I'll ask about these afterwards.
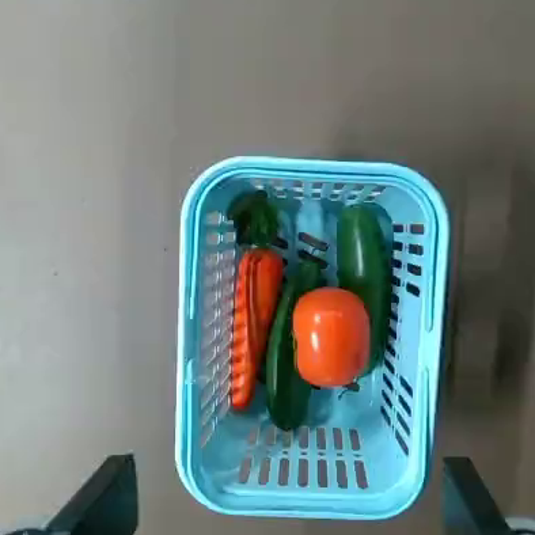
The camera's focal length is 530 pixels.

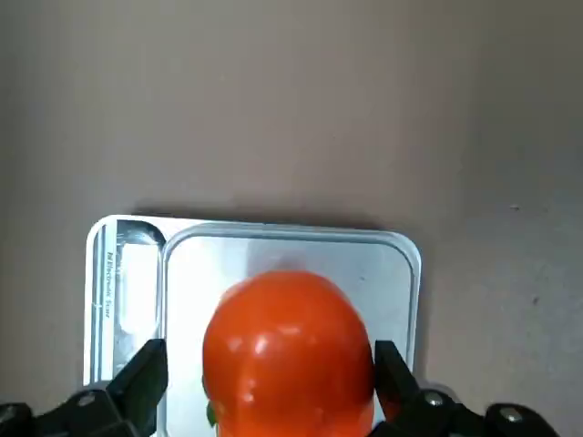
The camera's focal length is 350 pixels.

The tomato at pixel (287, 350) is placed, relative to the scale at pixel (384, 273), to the left in this shot.
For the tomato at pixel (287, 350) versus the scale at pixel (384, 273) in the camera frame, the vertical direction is down.
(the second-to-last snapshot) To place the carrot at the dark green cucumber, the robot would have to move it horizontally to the right in the image.
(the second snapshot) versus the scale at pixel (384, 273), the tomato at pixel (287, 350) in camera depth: closer
